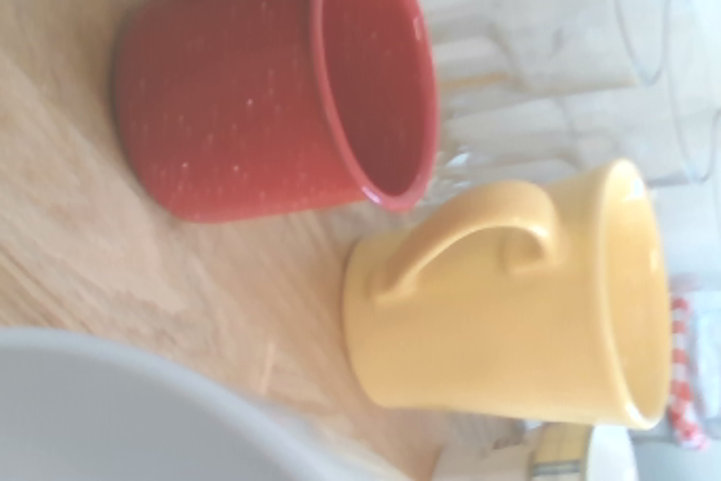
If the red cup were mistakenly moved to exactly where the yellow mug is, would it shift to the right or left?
right

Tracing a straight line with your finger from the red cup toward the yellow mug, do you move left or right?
right

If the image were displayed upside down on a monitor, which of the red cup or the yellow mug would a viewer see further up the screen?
the yellow mug

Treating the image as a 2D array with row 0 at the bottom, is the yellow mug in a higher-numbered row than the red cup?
no

